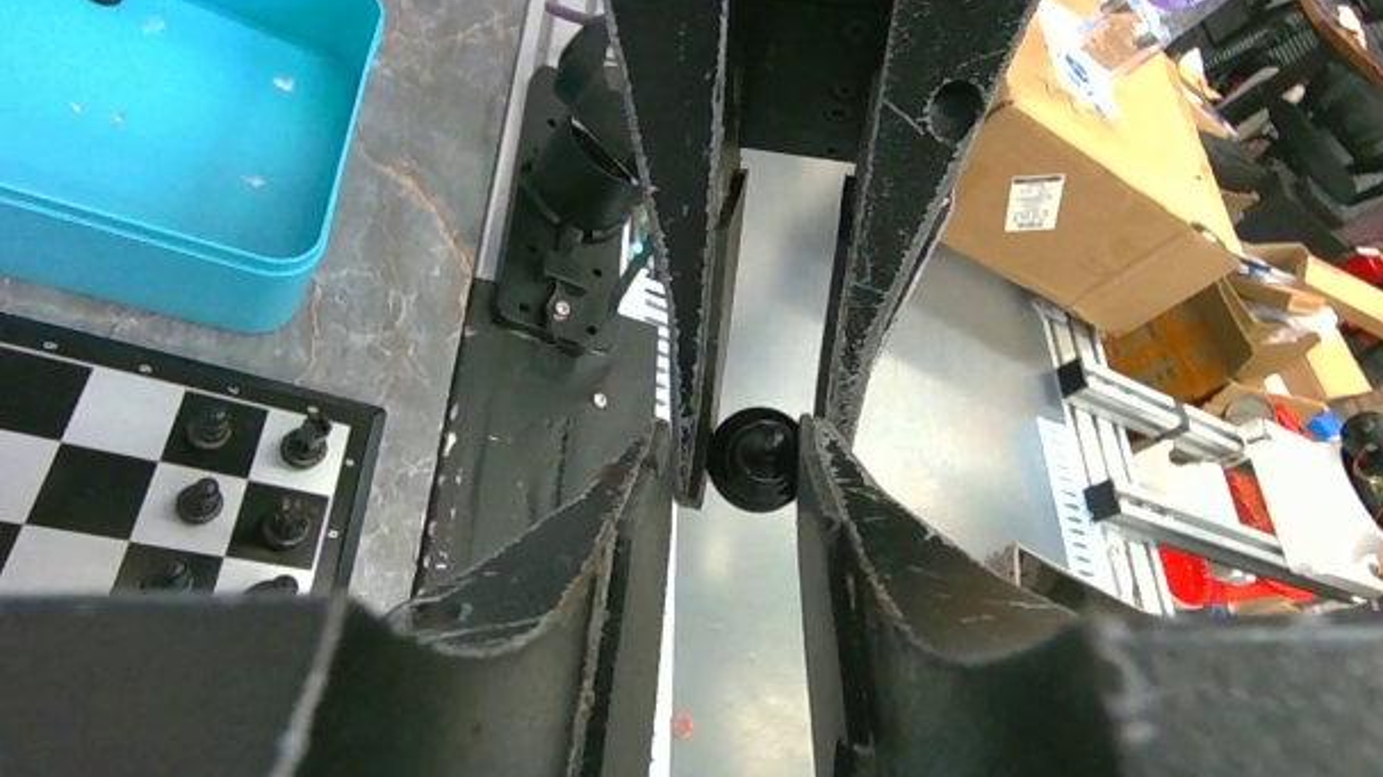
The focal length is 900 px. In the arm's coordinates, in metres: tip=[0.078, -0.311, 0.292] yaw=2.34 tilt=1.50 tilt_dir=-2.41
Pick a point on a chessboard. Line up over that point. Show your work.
Chessboard: at (160, 470)
Where the gripper would land: (347, 735)
Gap right in the picture ≈ -0.093 m
Gap up in the picture ≈ 0.081 m
Picture right, in the arm's axes = (cos(yaw), sin(yaw)) = (cos(2.34), sin(2.34)) = (-0.696, 0.718)
Picture up, in the arm's axes = (-sin(yaw), cos(yaw)) = (-0.718, -0.696)
Move = gap right × picture right + gap up × picture up = -0.093 × (-0.696, 0.718) + 0.081 × (-0.718, -0.696) = (0.007, -0.123) m
Goal = tip + move = (0.078, -0.311) + (0.007, -0.123) = (0.085, -0.434) m
Distance to move = √(0.007² + (-0.123)²) = 0.123 m
Lined up already (within 0.02 m)? 0.123 ≥ 0.02, so no
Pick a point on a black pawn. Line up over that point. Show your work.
Black pawn: at (306, 445)
Where the gripper would land: (347, 735)
Gap right in the picture ≈ -0.047 m
Gap up in the picture ≈ 0.100 m
Picture right, in the arm's axes = (cos(yaw), sin(yaw)) = (cos(2.34), sin(2.34)) = (-0.696, 0.718)
Picture up, in the arm's axes = (-sin(yaw), cos(yaw)) = (-0.718, -0.696)
Move = gap right × picture right + gap up × picture up = -0.047 × (-0.696, 0.718) + 0.100 × (-0.718, -0.696) = (-0.039, -0.103) m
Goal = tip + move = (0.078, -0.311) + (-0.039, -0.103) = (0.039, -0.414) m
Distance to move = √((-0.039)² + (-0.103)²) = 0.110 m
Lined up already (within 0.02 m)? 0.110 ≥ 0.02, so no
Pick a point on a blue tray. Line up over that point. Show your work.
Blue tray: at (178, 117)
Where the gripper would land: (347, 735)
Gap right in the picture ≈ -0.143 m
Gap up in the picture ≈ 0.257 m
Picture right, in the arm's axes = (cos(yaw), sin(yaw)) = (cos(2.34), sin(2.34)) = (-0.696, 0.718)
Picture up, in the arm's axes = (-sin(yaw), cos(yaw)) = (-0.718, -0.696)
Move = gap right × picture right + gap up × picture up = -0.143 × (-0.696, 0.718) + 0.257 × (-0.718, -0.696) = (-0.085, -0.282) m
Goal = tip + move = (0.078, -0.311) + (-0.085, -0.282) = (-0.007, -0.593) m
Distance to move = √((-0.085)² + (-0.282)²) = 0.295 m
Lined up already (within 0.02 m)? 0.295 ≥ 0.02, so no
